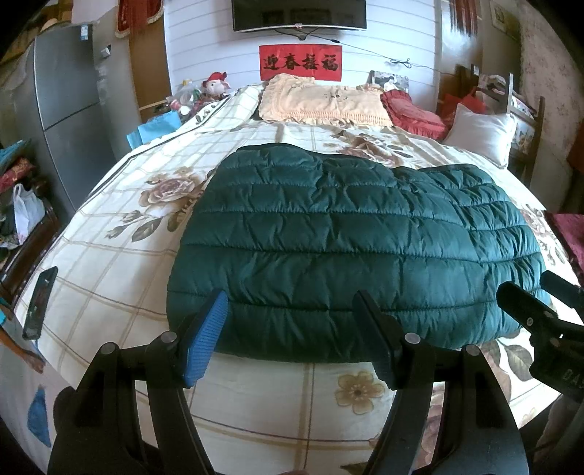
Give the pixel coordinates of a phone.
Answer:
[40, 301]

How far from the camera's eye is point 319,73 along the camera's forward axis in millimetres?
1078

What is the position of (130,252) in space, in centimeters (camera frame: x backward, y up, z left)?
(-30.0, -2.1, 25.7)

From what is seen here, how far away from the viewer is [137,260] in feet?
0.94

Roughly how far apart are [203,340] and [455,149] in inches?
38.91

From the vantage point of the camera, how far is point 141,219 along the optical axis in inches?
14.38

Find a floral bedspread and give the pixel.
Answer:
[110, 263]

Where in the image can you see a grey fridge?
(66, 110)

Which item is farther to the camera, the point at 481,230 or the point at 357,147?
the point at 357,147

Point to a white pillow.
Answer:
(482, 133)

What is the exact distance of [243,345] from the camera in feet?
0.53

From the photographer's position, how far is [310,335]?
0.505 feet

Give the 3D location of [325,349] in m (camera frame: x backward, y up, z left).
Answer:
(-0.153, -0.083, -0.028)

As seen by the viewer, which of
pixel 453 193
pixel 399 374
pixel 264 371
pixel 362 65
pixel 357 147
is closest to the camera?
pixel 399 374

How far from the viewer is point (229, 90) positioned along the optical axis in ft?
3.71

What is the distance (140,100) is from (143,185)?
138.2 cm

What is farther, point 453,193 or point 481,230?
point 453,193

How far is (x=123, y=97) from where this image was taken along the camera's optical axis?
1.15 m

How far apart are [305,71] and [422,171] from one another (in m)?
1.20

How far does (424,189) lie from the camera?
222mm

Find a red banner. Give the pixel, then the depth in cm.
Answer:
(301,62), 103.9 cm

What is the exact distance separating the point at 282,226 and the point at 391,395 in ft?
0.61
